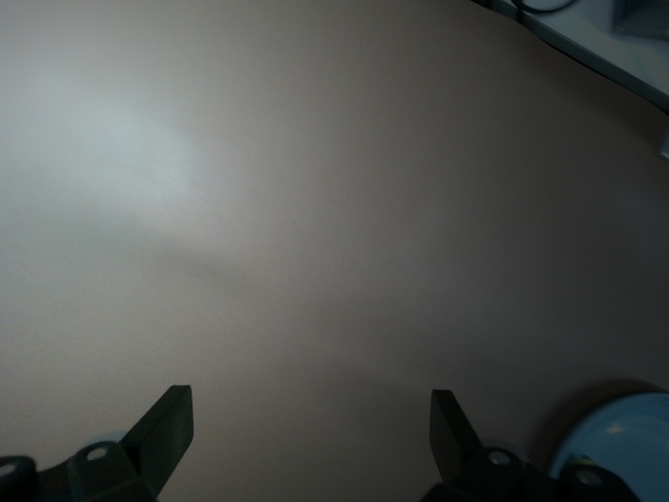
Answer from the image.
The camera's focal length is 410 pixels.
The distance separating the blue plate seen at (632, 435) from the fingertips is 371 millimeters.
